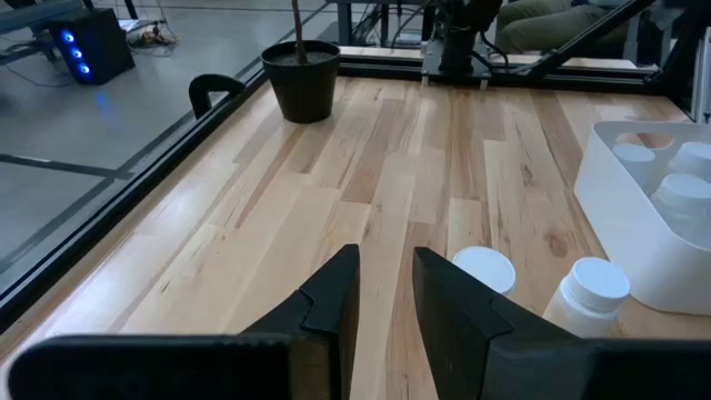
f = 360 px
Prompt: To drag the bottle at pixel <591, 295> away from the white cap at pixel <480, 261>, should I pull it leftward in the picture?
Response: no

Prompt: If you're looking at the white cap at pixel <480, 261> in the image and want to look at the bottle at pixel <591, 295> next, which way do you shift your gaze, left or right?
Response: right

